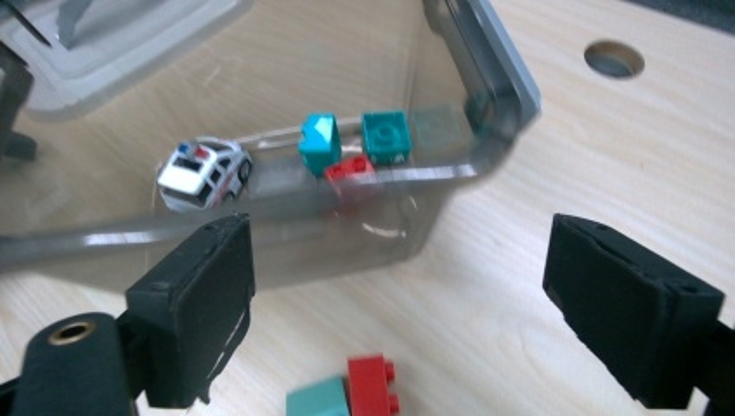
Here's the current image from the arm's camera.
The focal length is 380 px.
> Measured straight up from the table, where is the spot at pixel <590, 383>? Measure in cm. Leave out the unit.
0.0
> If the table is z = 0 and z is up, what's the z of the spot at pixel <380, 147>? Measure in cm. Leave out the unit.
2.2
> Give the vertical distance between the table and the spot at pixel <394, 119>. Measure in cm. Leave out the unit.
2.4
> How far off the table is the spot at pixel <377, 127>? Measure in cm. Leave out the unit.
2.4
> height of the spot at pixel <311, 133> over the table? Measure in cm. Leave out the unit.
3.7
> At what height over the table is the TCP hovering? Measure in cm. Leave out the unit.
13.8
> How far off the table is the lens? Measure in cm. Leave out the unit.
24.0
